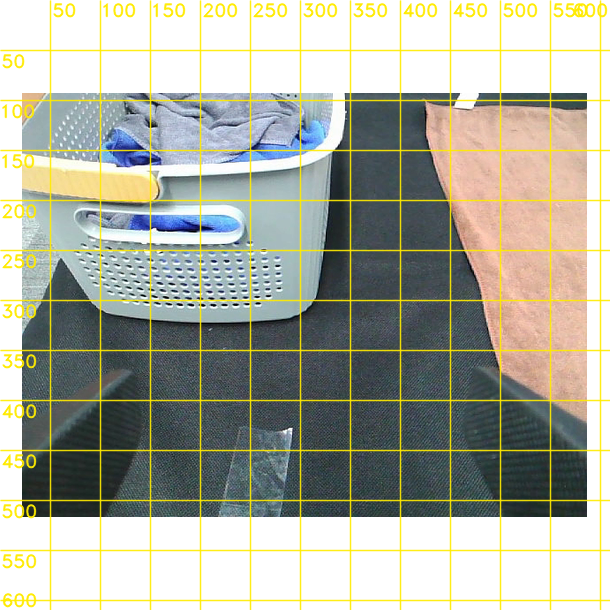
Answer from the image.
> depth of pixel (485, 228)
0.518 m
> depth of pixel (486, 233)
0.512 m
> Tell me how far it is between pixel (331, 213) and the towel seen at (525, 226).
0.229 m
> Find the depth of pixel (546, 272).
0.471 m
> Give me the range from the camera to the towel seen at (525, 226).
0.521 m
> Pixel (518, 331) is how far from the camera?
0.422 m
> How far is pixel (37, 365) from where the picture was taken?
0.402 m
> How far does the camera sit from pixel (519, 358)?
0.402 m
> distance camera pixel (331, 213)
0.535 m
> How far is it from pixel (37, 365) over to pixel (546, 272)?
0.515 m
